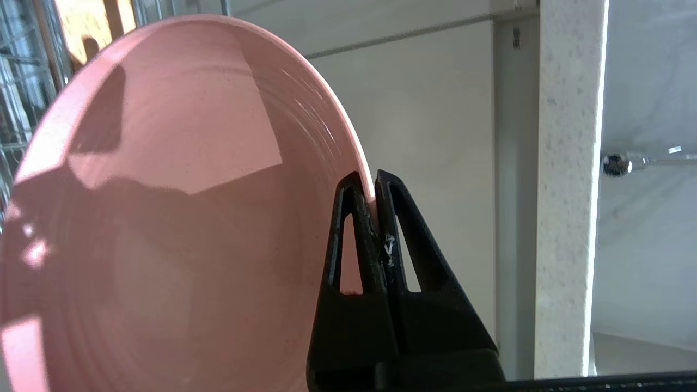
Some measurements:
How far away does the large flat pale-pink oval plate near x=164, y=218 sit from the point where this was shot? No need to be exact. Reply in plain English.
Depth: 19 cm.
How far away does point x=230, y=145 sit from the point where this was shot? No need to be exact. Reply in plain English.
Depth: 18 cm.
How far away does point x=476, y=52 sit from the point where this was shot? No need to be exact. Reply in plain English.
Depth: 30 cm.
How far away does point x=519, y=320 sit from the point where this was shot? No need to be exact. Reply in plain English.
Depth: 33 cm.
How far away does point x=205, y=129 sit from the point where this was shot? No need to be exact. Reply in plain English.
Depth: 18 cm.
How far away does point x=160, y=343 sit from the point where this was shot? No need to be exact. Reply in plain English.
Depth: 18 cm.
